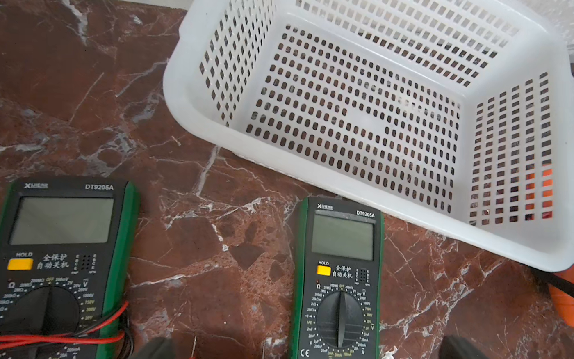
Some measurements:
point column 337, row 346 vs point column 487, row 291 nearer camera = Point column 337, row 346.
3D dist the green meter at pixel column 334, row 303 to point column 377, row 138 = 18.8 centimetres.
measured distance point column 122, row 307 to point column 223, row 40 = 21.0 centimetres.
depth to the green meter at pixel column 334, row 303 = 23.9 centimetres.
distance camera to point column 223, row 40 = 23.5 centimetres.
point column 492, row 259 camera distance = 31.1 centimetres.
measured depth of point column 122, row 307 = 21.4 centimetres.
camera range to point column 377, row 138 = 33.0 centimetres.
